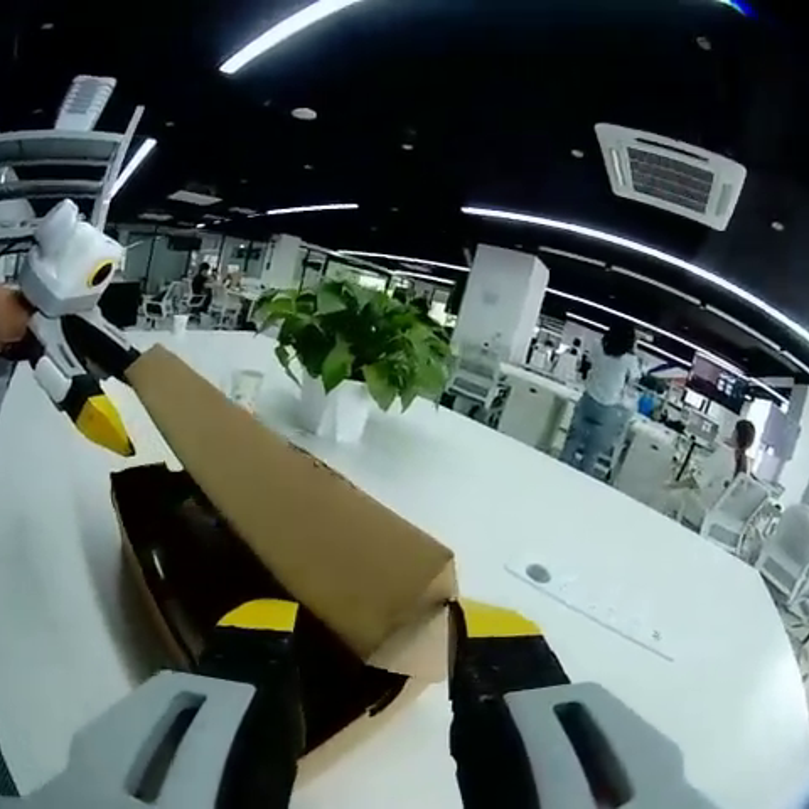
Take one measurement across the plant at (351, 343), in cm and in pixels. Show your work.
Physical size ≈ 15.8 cm
Endpoints: (336, 386), (370, 290)
Size in the image = √((370 − 336)² + (386 − 290)²) = 102 px
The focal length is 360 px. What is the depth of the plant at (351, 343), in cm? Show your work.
Depth = focal length × physical size ÷ size in the image = 360 × 15.8 ÷ 102 = 55.8 cm
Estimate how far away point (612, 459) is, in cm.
254.3
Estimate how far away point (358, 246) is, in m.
5.671
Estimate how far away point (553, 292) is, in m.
5.372
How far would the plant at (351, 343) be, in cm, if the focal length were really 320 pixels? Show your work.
Depth = focal length × physical size ÷ size in the image = 320 × 15.8 ÷ 102 = 49.6 cm
